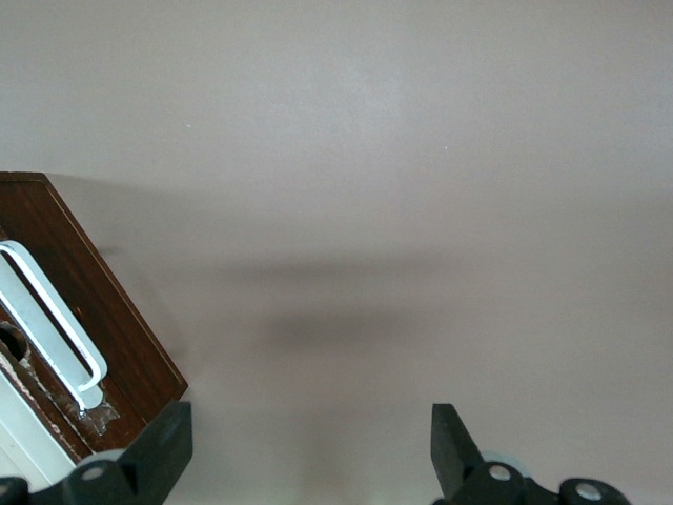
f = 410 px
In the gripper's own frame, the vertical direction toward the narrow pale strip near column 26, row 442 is down.
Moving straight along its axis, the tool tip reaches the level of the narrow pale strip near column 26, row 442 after 20.0 cm.
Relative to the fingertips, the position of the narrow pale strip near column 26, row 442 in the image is lower.
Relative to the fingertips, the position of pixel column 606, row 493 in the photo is lower.
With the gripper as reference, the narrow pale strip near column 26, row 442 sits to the left.
